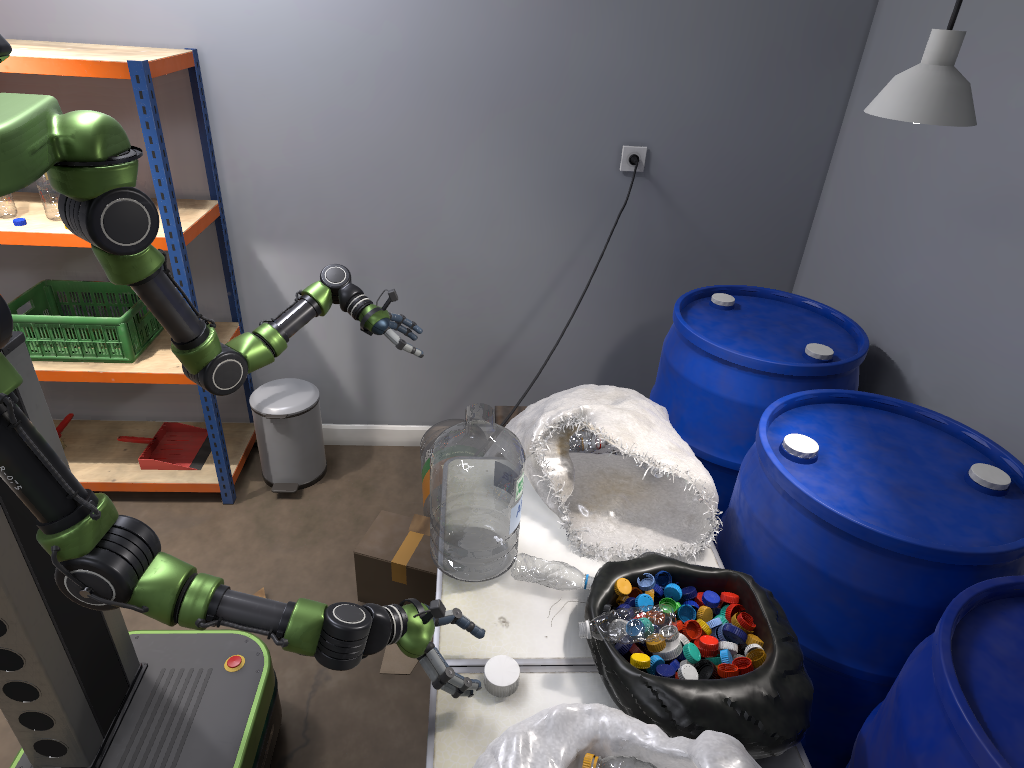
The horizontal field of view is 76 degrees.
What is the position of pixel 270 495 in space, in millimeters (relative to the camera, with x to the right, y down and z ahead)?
(-925, 427, 2523)

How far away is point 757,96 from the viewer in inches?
86.58

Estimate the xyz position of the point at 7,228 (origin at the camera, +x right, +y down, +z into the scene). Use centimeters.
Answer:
(-147.1, -45.3, 192.1)

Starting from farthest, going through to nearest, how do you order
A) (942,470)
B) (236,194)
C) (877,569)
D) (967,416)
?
(236,194) → (967,416) → (942,470) → (877,569)

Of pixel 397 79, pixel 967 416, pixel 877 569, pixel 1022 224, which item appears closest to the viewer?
pixel 877 569

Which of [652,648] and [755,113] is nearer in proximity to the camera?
[652,648]

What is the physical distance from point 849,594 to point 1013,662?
0.919ft

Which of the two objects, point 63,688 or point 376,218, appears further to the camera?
point 376,218

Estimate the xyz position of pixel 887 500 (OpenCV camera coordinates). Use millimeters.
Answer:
(734, 228, 1289)

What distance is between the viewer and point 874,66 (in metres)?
2.09

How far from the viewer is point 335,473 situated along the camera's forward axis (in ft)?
8.72

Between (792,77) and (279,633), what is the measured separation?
7.315ft

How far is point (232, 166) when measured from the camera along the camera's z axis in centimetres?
222.5

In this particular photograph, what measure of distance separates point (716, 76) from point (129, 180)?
1.82 metres

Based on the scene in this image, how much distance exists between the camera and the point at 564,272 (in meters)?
2.48

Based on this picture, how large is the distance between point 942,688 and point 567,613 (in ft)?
1.97

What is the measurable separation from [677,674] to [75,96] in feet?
7.83

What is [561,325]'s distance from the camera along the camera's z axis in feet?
8.53

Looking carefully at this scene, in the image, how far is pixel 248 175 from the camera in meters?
2.24

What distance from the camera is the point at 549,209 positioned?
7.737 ft

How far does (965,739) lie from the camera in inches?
33.92

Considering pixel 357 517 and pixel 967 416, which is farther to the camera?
pixel 357 517

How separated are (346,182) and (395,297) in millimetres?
920
